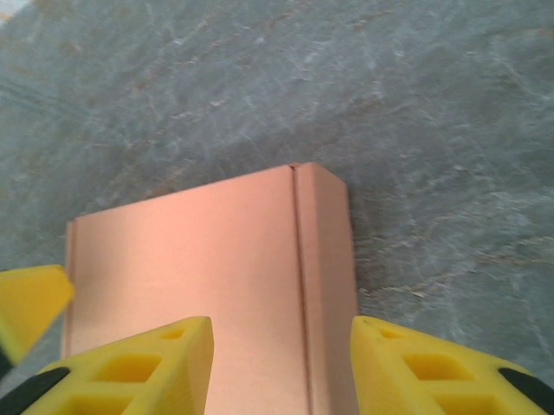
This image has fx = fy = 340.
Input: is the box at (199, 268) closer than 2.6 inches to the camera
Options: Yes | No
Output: No
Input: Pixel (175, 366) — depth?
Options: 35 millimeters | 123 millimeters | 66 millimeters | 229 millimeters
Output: 66 millimeters
